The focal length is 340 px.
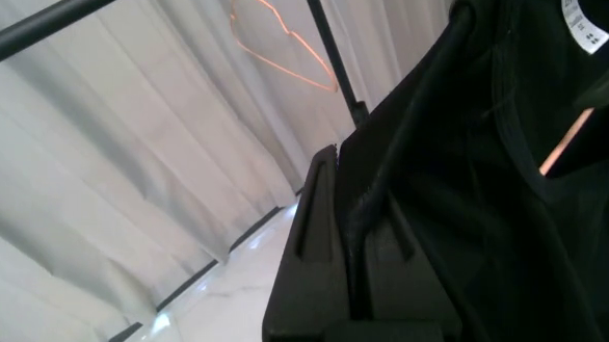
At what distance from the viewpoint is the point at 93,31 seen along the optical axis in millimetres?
1003

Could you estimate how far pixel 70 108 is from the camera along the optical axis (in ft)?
3.46

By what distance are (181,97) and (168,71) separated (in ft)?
0.33

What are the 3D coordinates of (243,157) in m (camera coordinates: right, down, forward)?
(-0.261, -0.059, 1.472)

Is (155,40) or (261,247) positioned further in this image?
(261,247)

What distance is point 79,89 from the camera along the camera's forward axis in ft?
3.45

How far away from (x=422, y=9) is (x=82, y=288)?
6.227 feet

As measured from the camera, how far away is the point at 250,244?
5.200 feet

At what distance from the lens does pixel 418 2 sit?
1594 millimetres

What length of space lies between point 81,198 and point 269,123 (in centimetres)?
72.9

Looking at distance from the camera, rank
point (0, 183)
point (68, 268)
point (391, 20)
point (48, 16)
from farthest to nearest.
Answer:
point (391, 20)
point (68, 268)
point (0, 183)
point (48, 16)

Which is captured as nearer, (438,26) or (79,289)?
(79,289)

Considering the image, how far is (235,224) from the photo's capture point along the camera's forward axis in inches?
62.48

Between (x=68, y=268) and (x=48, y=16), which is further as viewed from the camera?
(x=68, y=268)

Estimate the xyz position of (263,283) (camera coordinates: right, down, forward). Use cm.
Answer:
(-16.7, 46.0, 139.9)

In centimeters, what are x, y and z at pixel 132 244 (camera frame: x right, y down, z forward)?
(-67.9, 29.2, 135.2)

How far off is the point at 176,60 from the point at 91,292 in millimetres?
931

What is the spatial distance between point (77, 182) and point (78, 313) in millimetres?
561

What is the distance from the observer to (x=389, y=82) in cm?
168.8

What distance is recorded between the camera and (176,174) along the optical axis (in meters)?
1.34

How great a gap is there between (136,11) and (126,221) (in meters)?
0.75

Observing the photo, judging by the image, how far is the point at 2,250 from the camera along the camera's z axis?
1.10m

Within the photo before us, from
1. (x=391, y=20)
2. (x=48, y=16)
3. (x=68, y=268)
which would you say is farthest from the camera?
(x=391, y=20)
